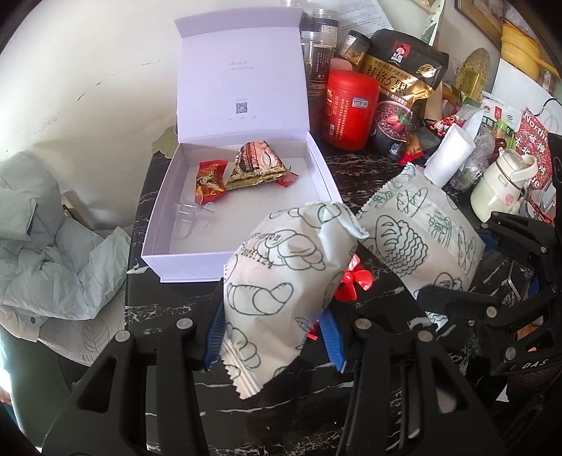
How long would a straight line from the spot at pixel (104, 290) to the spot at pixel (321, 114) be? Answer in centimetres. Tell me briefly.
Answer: roughly 69.8 centimeters
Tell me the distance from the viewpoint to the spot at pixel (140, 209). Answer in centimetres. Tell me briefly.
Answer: That's 31.1 centimeters.
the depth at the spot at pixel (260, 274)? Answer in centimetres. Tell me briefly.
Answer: Its depth is about 8.7 centimeters.
